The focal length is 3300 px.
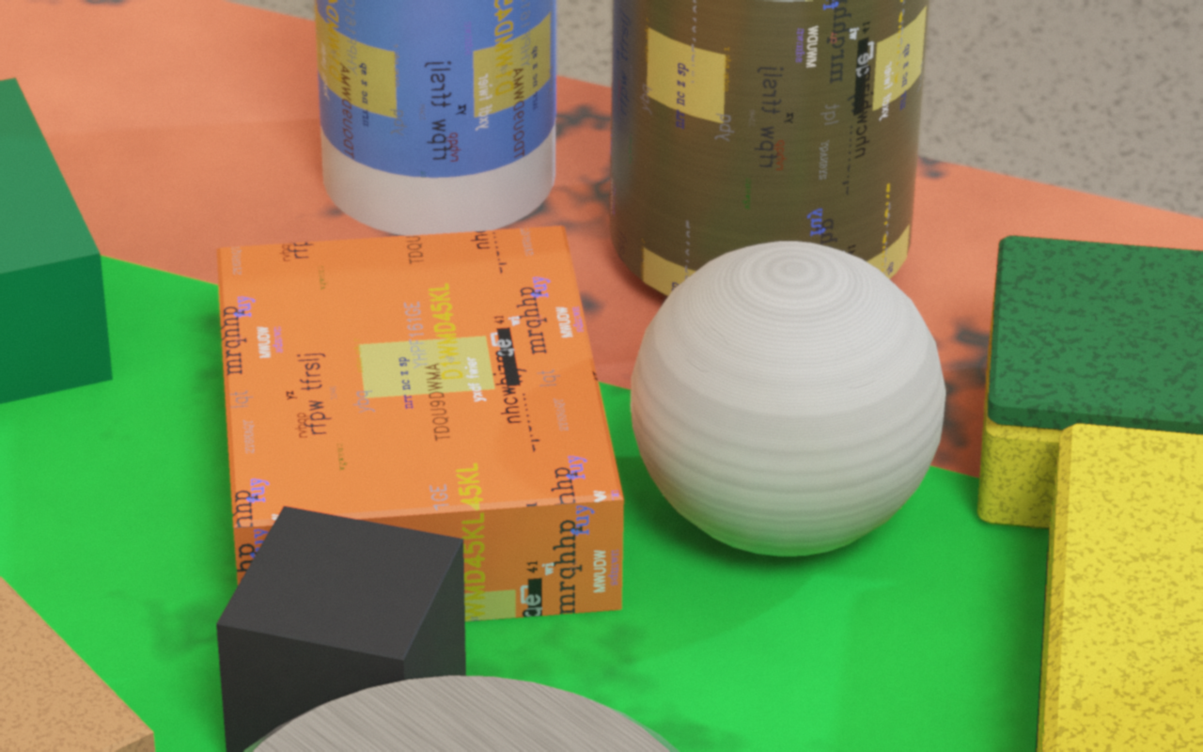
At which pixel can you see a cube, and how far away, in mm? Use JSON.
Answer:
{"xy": [336, 618], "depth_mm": 541}

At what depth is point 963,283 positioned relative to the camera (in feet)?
2.230

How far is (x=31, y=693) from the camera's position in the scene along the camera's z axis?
52.2 centimetres

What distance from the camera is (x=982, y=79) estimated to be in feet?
7.026

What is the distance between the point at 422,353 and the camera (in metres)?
0.609

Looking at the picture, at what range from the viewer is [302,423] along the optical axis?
1.942 ft

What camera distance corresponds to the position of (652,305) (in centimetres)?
67.2

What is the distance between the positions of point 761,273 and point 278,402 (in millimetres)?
91

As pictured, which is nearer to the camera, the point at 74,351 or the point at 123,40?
the point at 74,351

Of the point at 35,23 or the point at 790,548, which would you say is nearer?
the point at 790,548

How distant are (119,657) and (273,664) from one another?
1.99 inches

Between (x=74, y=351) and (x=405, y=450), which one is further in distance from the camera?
(x=74, y=351)

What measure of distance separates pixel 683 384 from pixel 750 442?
16 millimetres

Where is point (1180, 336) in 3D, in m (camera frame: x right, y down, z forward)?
(0.107, -0.007, 0.611)

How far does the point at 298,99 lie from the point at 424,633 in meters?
0.222

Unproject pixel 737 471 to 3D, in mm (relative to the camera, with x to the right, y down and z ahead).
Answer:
(24, 17, 573)

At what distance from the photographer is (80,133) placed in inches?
28.46

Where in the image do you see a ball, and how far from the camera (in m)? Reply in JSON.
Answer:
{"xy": [788, 399], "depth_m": 0.568}

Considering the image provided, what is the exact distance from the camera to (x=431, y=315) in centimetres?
61.9
